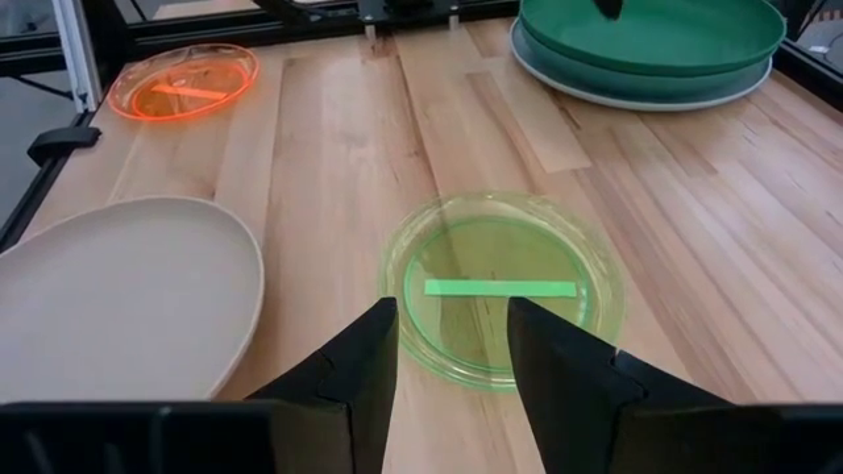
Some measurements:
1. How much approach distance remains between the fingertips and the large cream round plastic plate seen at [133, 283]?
around 16.7 centimetres
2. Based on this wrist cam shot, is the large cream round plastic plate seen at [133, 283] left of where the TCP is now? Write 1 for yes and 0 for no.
1
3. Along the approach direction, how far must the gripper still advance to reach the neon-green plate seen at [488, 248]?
around 18.4 centimetres
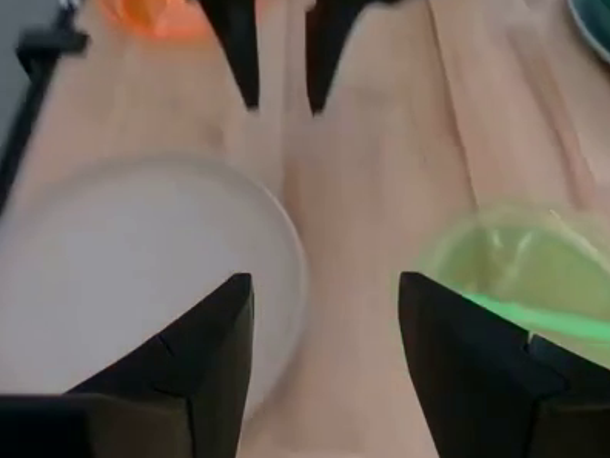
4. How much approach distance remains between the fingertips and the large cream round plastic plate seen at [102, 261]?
around 19.2 centimetres
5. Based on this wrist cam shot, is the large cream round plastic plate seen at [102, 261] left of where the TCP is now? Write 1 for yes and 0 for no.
1
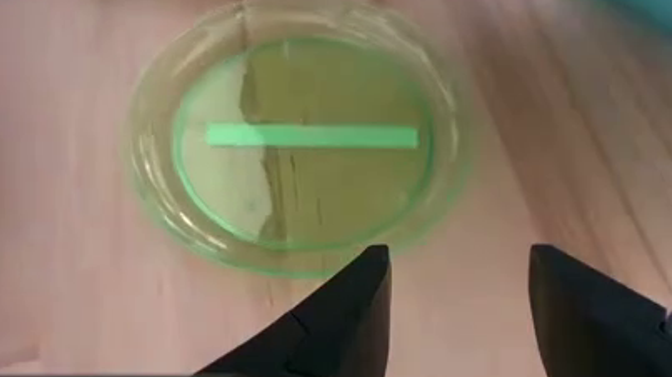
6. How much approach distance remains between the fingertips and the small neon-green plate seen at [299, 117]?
around 15.5 centimetres
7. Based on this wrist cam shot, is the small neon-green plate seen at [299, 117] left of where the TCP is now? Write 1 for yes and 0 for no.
1
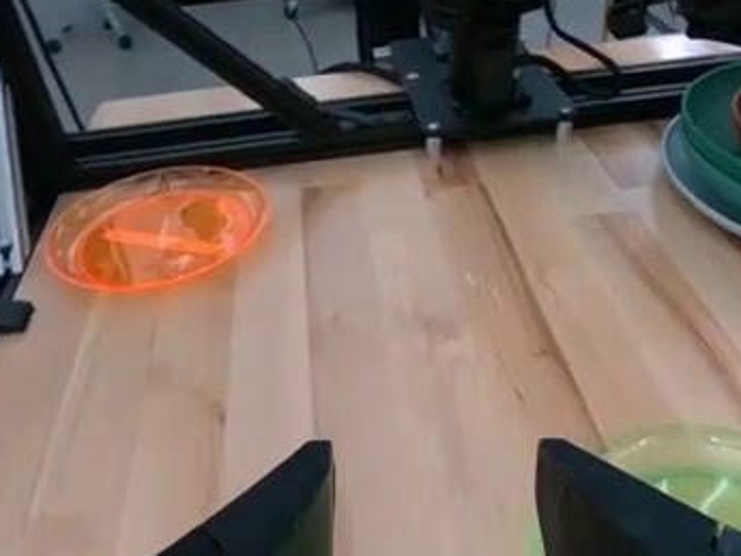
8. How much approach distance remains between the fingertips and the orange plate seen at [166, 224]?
around 40.1 centimetres
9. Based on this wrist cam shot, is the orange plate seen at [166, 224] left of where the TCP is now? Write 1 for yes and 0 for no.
1
